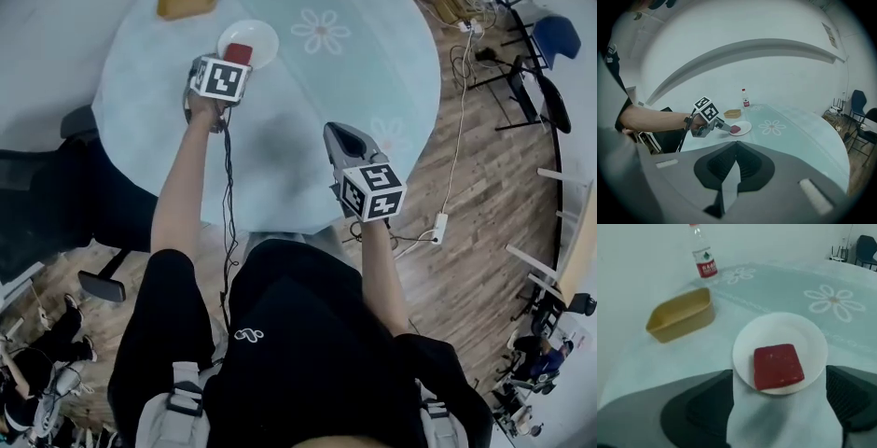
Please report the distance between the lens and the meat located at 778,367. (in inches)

6.0 inches.

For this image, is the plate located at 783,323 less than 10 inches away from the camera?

Yes.

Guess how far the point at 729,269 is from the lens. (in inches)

19.7 inches.

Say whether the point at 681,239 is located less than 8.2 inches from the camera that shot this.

No.

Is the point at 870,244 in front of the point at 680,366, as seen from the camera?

No.

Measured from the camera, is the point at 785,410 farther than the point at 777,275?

No.

